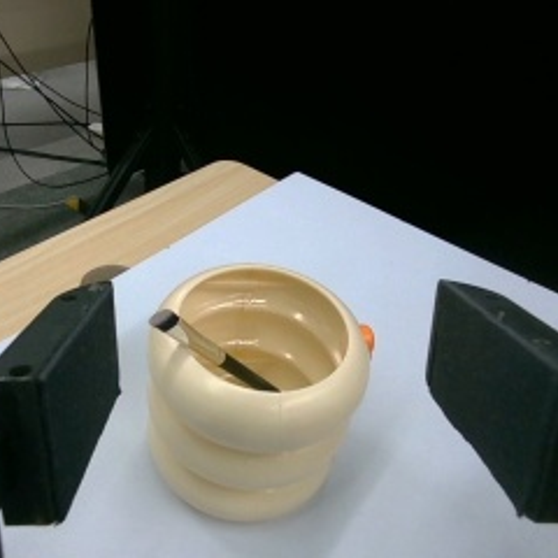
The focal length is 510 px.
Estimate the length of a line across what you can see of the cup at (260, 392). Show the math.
Real span ≈ 12.6 cm
Edge pixels: (260, 266), (260, 521)
Apparent span = 521 - 266 = 255 px
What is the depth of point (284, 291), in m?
0.261
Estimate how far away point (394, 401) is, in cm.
32.8
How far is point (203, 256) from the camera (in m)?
0.415
